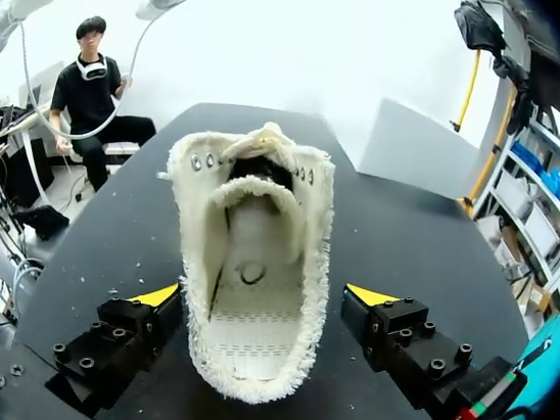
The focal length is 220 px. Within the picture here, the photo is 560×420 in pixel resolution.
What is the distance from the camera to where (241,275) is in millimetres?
154

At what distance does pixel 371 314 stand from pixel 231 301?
9.5 centimetres

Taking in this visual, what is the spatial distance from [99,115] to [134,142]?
31.6cm

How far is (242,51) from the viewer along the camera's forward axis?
3.760ft

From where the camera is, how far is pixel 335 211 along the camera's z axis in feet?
0.849

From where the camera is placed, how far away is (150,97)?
125.9cm

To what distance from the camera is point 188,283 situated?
0.316 ft

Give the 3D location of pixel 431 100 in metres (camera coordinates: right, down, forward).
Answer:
(1.246, -0.883, 1.263)

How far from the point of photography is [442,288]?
0.608ft

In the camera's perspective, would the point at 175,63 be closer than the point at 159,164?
No

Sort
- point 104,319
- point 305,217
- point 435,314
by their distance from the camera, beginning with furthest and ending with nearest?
point 435,314
point 305,217
point 104,319

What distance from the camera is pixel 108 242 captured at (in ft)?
0.511

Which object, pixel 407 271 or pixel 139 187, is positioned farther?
pixel 139 187

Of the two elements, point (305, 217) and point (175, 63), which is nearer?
point (305, 217)

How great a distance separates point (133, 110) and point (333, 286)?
1858 millimetres

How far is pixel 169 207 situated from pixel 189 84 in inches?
57.71

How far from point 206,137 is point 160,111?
164.1 cm

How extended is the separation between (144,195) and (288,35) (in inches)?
56.84

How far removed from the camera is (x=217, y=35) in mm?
1050

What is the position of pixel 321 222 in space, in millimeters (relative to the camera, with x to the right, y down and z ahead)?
(22, 6, 112)

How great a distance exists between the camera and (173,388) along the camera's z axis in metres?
0.085

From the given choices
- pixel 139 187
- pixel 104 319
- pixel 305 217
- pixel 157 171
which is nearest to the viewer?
pixel 104 319

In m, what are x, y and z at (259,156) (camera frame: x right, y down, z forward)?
(-0.019, -0.048, 0.191)
